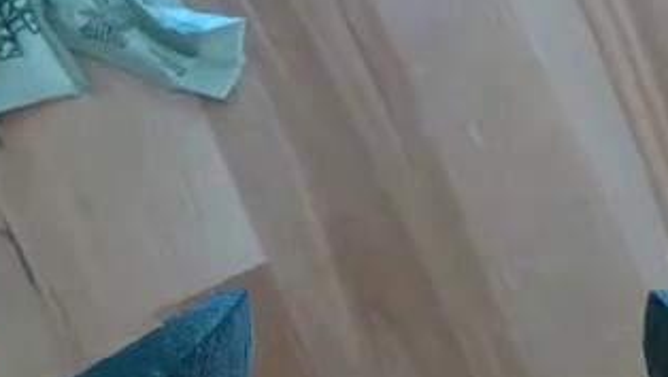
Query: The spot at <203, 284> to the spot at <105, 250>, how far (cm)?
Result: 2.7 cm
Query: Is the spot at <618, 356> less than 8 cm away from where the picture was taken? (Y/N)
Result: N
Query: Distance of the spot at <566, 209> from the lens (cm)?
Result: 17.9 cm
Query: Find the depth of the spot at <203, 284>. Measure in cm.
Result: 18.0 cm
